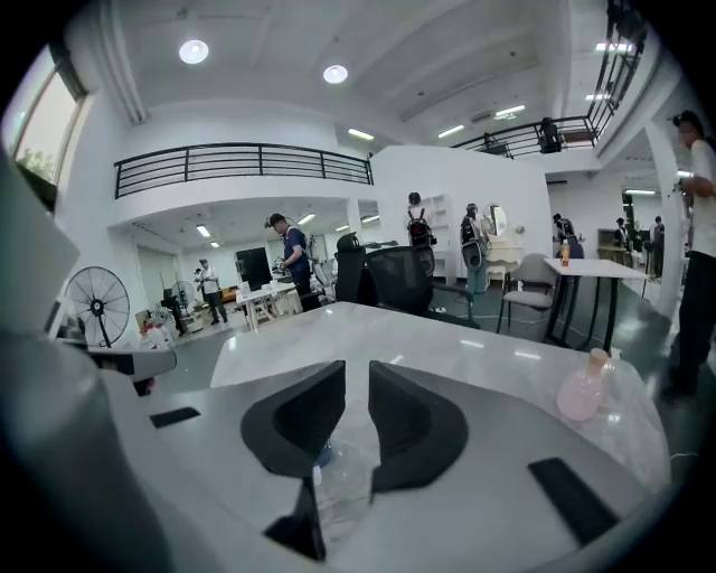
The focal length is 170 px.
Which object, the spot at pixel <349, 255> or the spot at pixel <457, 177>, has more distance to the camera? The spot at pixel <457, 177>.
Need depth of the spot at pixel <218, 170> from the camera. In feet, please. 7.2 feet.
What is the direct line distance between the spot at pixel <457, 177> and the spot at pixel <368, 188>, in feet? 7.3 feet.
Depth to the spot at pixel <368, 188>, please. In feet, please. 13.4 feet.
